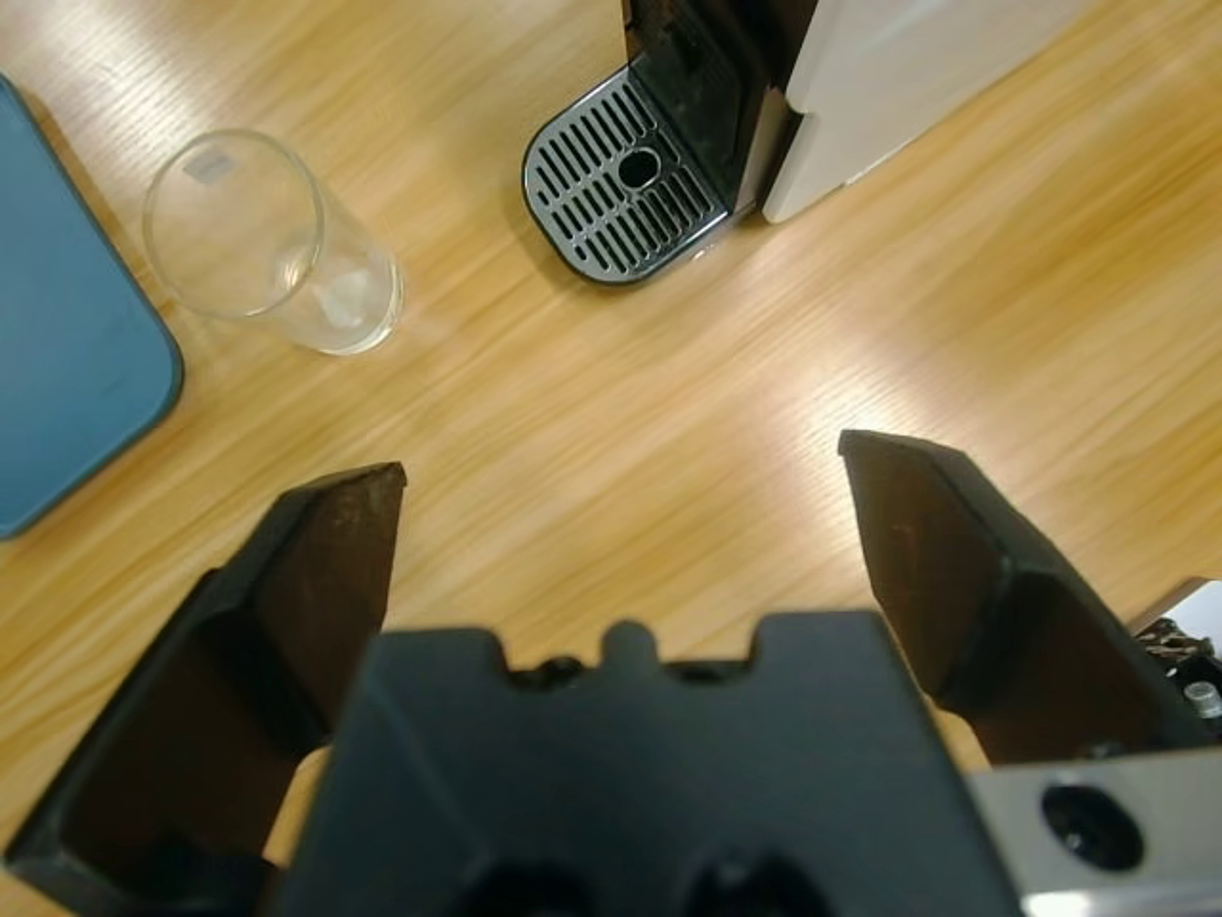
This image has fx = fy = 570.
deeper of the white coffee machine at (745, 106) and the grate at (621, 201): the grate
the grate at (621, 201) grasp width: 7 cm
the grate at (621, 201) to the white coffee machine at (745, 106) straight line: 9 cm
